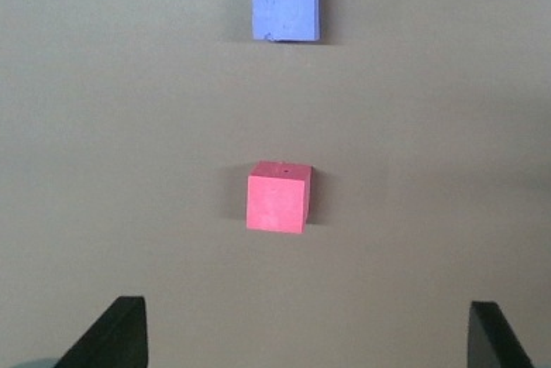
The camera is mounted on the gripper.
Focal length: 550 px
1. Suppose the wrist-camera picture is spun 180 degrees. Of the red-pink cube at pixel (276, 184) or the purple-blue cube at pixel (286, 3), which ends up closer to the image's bottom?
the purple-blue cube
2. Which has less clearance from the photo's bottom edge, the purple-blue cube at pixel (286, 3) or the red-pink cube at pixel (276, 184)?
the red-pink cube
